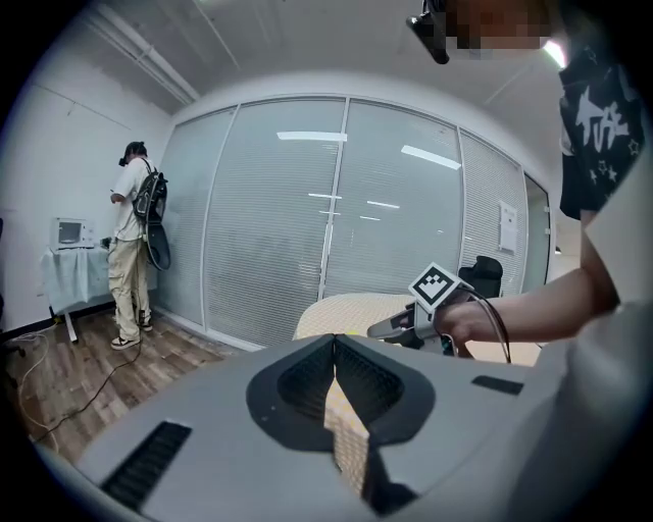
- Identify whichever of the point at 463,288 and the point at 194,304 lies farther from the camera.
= point at 194,304
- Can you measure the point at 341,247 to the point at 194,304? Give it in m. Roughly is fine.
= 1.51
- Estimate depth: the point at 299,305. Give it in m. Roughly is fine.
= 1.14
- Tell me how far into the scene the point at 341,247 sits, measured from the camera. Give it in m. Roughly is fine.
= 1.10
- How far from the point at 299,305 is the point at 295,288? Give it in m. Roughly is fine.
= 0.14
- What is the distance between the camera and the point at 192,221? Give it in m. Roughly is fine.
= 1.14
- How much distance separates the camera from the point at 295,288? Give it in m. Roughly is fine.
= 1.14
